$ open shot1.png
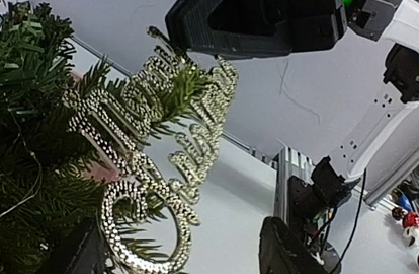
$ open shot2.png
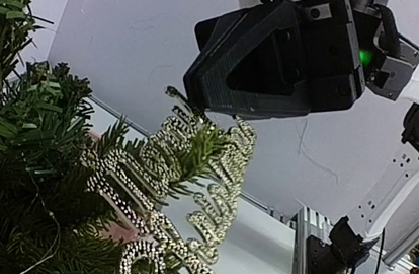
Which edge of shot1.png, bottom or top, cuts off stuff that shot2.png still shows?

top

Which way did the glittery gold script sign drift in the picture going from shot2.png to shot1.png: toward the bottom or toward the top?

toward the top

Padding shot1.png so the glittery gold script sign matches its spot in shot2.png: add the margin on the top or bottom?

top

